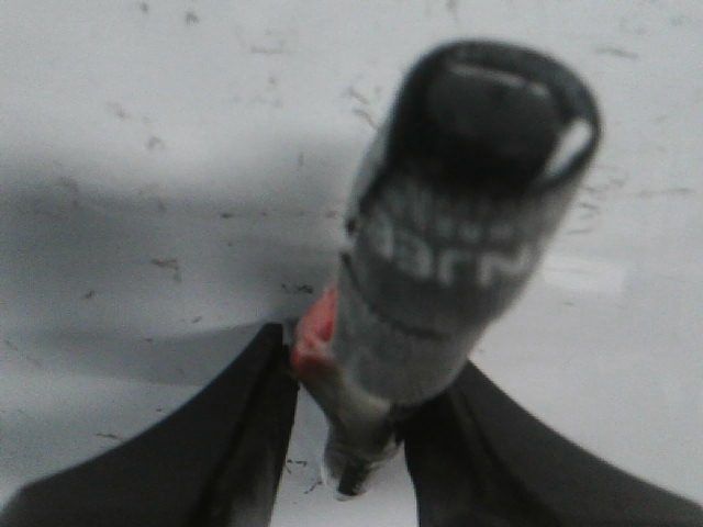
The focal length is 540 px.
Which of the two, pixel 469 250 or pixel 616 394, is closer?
pixel 469 250

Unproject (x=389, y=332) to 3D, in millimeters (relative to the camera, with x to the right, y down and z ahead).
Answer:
(6, 16, 93)

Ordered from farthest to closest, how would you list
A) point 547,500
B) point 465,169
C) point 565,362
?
1. point 565,362
2. point 465,169
3. point 547,500

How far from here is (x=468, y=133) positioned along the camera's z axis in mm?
78

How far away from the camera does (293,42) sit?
0.087 metres

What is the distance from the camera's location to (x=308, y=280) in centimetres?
11.6

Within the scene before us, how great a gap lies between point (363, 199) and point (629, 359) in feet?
0.262

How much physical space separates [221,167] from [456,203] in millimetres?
46

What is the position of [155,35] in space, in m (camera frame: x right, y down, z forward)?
(-0.032, -0.033, 0.087)

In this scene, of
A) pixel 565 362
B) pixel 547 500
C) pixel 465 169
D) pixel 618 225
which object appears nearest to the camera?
pixel 547 500

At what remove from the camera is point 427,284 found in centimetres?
8.4

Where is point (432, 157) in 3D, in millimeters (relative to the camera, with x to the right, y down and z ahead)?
(12, -12, 79)

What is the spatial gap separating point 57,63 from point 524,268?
9.0 cm

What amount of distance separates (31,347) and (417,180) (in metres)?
0.109

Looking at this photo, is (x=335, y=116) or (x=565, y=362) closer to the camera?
(x=335, y=116)

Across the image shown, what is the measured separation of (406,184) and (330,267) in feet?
0.123

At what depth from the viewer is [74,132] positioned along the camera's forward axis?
0.321 feet

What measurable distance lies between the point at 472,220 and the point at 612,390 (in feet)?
0.264

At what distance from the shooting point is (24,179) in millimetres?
104

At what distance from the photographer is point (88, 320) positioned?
126 millimetres

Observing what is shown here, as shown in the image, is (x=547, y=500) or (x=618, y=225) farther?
(x=618, y=225)

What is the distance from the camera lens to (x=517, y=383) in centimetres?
13.3

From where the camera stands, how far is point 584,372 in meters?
0.130
